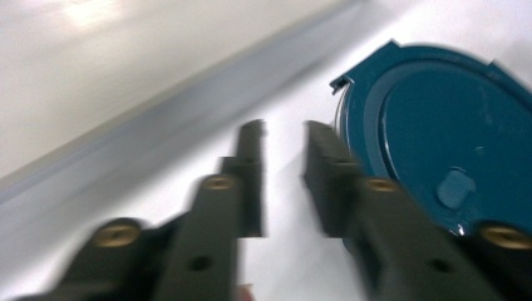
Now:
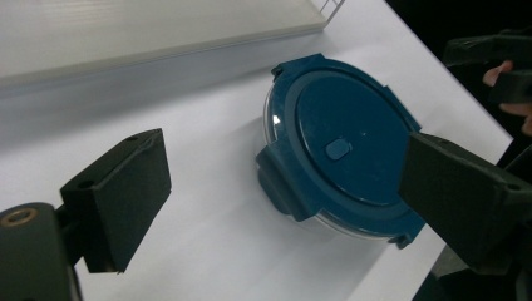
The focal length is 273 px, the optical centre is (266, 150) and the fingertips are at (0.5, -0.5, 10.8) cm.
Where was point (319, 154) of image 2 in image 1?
[430, 205]
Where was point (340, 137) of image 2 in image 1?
[451, 167]
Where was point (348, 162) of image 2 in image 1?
[472, 206]
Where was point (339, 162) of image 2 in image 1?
[461, 211]
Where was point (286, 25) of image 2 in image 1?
[324, 1]
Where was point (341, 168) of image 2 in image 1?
[466, 218]
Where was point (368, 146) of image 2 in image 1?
[491, 168]
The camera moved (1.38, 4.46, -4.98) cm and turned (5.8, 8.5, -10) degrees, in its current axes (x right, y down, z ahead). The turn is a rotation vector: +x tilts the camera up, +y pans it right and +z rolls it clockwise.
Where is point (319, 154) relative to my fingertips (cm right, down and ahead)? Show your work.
Match in image 1: (430, 205)
Lens distortion: small
With the camera's turn undone = (430, 205) rotated by (-5.8, -8.5, 10) degrees = (370, 253)
Parallax in y = 253 - 154 = 99 px
Pixels from centre = 253 - 150 = 103 px
Depth = (focal length · move down - pixels from centre · move ahead) / parallax = (273 · 4.46 - 103 · (-4.98)) / 99 = (1217.58 - (-512.94)) / 99 = 1730.52 / 99 = 17.5 cm
Right of the camera = (x - centre x) · depth / focal length = (319 - 266) · 17.5 / 273 = 3.4 cm
Down from the camera = (y - centre y) · depth / focal length = (154 - 150) · 17.5 / 273 = 0.3 cm
Offset = (right, down, depth) - fingertips = (3.4, 0.3, 17.5) - (0.5, -0.5, 10.8) = (2.9, 0.8, 6.7) cm
Between the fingers? no
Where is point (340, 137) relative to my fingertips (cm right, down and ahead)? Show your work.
Match in image 1: (451, 167)
Lens distortion: small
With the camera's turn undone = (451, 167) rotated by (-5.8, -8.5, 10) degrees = (392, 219)
Parallax in y = 219 - 137 = 82 px
Pixels from centre = 219 - 150 = 69 px
Depth = (focal length · move down - pixels from centre · move ahead) / parallax = (273 · 4.46 - 69 · (-4.98)) / 82 = (1217.58 - (-343.62)) / 82 = 1561.2 / 82 = 19.0 cm
Right of the camera = (x - centre x) · depth / focal length = (340 - 266) · 19.0 / 273 = 5.2 cm
Down from the camera = (y - centre y) · depth / focal length = (137 - 150) · 19.0 / 273 = -0.9 cm
Offset = (right, down, depth) - fingertips = (5.2, -0.9, 19.0) - (0.5, -0.5, 10.8) = (4.7, -0.4, 8.2) cm
Between the fingers? no
